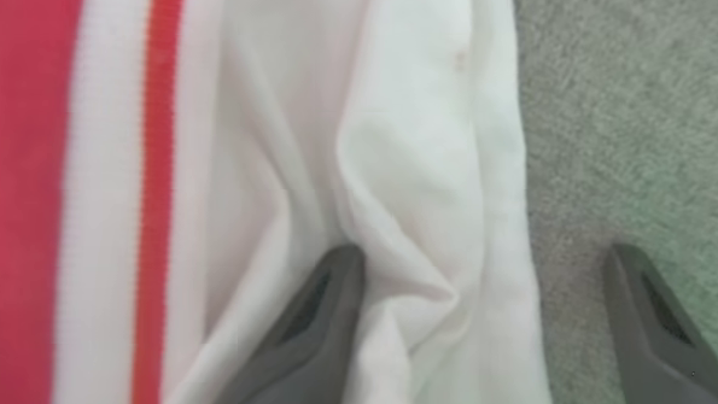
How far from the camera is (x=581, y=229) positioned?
0.09 metres

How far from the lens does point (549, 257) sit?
0.298ft

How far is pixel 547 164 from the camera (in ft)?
0.30

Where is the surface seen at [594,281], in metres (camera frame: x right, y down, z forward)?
(0.036, 0.013, 0.089)

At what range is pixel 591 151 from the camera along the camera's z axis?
0.09 meters

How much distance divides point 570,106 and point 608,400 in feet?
0.15

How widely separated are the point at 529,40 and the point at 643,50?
18 millimetres

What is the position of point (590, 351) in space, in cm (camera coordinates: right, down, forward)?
(3.5, 2.3, 8.9)

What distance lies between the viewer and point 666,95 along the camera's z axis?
87 millimetres

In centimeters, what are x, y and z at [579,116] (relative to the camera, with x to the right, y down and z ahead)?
(3.5, -1.3, 9.0)

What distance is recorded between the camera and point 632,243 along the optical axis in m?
0.09

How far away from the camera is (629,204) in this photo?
88 millimetres

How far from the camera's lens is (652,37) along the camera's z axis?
8.7 cm

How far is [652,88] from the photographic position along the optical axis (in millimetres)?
87
